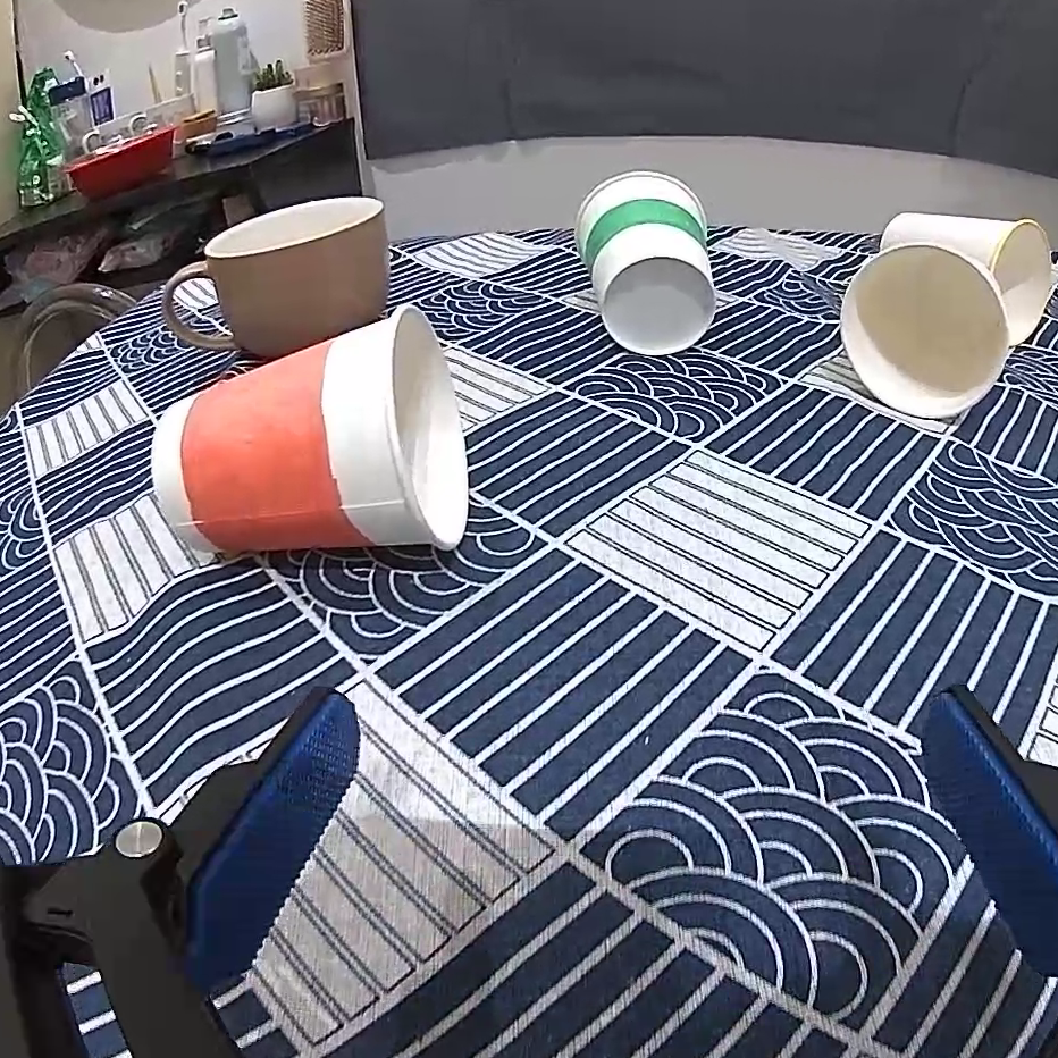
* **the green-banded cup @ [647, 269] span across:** 6 cm.
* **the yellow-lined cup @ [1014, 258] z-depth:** 33 cm.
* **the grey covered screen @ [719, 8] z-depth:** 81 cm.
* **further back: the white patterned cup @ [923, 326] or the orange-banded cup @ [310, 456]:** The white patterned cup.
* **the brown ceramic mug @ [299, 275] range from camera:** 29 cm.
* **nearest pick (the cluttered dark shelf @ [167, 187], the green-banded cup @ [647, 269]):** The green-banded cup.
